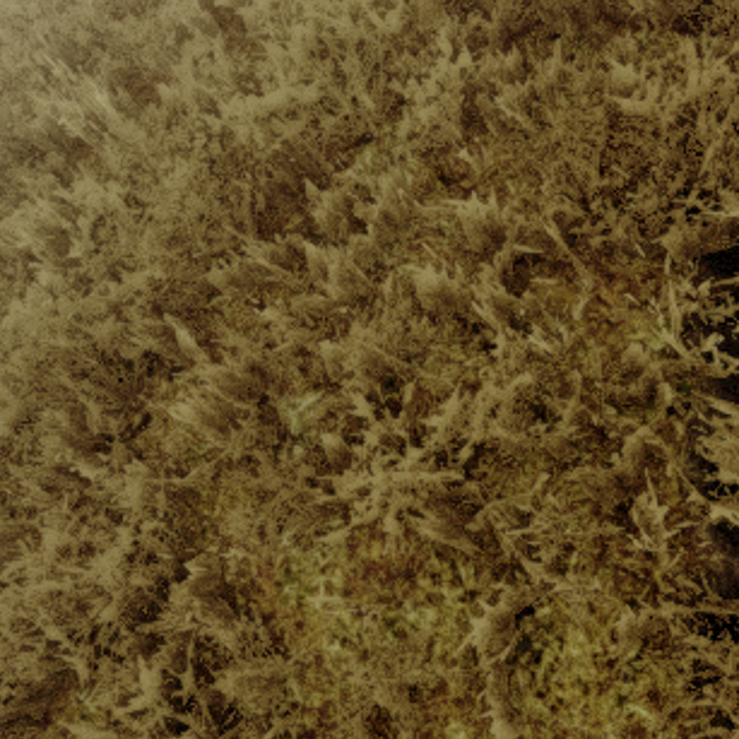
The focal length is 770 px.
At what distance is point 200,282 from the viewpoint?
3.64 metres

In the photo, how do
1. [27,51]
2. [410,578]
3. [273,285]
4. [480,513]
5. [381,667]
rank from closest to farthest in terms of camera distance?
[381,667]
[480,513]
[410,578]
[273,285]
[27,51]

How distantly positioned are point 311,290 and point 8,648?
73.4 inches

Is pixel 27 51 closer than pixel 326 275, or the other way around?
pixel 326 275

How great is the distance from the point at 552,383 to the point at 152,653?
1.94 meters

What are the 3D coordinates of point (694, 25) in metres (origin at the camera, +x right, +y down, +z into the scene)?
(1.39, -1.49, 3.27)

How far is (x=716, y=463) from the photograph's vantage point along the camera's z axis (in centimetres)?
257

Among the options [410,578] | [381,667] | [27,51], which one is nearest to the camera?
[381,667]

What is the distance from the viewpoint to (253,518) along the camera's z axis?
3.26 meters

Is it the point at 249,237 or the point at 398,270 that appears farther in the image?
the point at 249,237

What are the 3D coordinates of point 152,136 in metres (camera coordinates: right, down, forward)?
(-1.15, -1.24, 3.88)

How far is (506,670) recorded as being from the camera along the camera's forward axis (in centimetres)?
278

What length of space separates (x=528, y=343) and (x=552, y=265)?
0.41 meters

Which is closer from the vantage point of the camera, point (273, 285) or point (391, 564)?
point (391, 564)

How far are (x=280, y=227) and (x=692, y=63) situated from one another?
1943 millimetres

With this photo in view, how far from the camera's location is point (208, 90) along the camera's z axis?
3702 mm

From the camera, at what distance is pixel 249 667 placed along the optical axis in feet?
9.40

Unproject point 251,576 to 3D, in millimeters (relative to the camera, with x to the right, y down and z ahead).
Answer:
(-490, 823, 3216)

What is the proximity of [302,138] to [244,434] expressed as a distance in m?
1.34

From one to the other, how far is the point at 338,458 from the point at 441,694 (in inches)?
34.9

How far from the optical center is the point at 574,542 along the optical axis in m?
2.75

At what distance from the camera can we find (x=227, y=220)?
138 inches

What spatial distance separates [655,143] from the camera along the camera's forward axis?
279 cm
